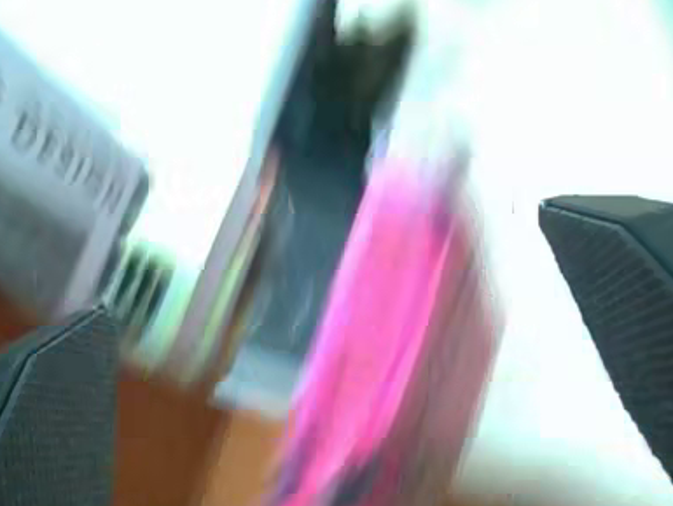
- Check whether the spot at pixel (623, 384) lies at a greater depth than the spot at pixel (84, 256).
- No
- what is distance between the spot at pixel (65, 389) and the spot at pixel (27, 153)
Reply in plain English.
- That's roughly 198 millimeters.
- Give me the depth of the spot at pixel (659, 363). Reply in plain English.
- It's about 83 millimeters away.
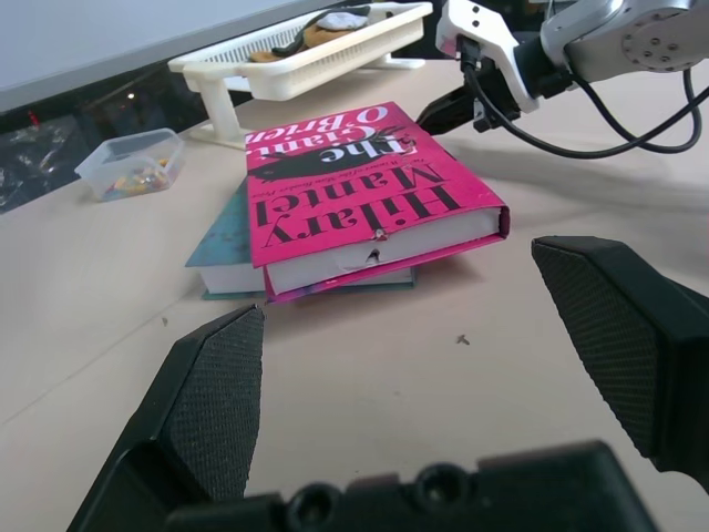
- Check whether the spot at pixel (248, 49) lies at a greater depth than the spot at pixel (509, 379).
- Yes
- what is distance between the spot at pixel (456, 441) and the spot at pixel (248, 49)
Reply in plain English.
- That's roughly 642 millimeters.
- Give me the depth of the spot at pixel (141, 367). Reply in plain English.
- It's about 285 millimeters away.
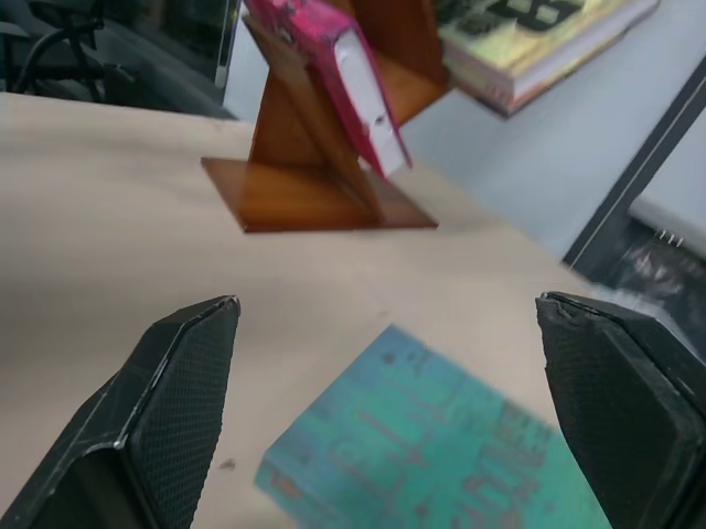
- Check whether the spot at pixel (575, 257) lies at a greater depth than the spot at pixel (480, 387).
- Yes
- what is distance between the spot at pixel (480, 387) and the spot at pixel (586, 252)
Reply in plain English.
- That's roughly 641 millimeters.
- Give me the depth of the spot at pixel (353, 86). Reply in plain English.
- It's about 365 millimeters away.
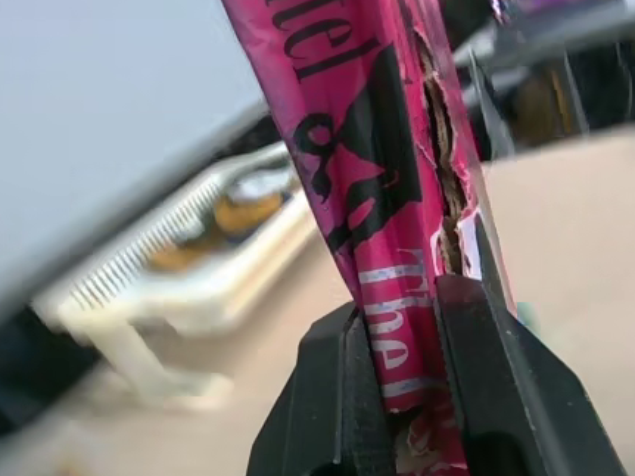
- Check whether the spot at pixel (435, 467) lies at a greater depth than the spot at pixel (61, 299).
- No
- what is distance between the spot at pixel (435, 467) and the spot at pixel (61, 299)
Reply in plain English.
- That's roughly 500 millimeters.
- Give me the depth of the spot at pixel (435, 351). Reply in plain English.
- It's about 85 millimeters away.
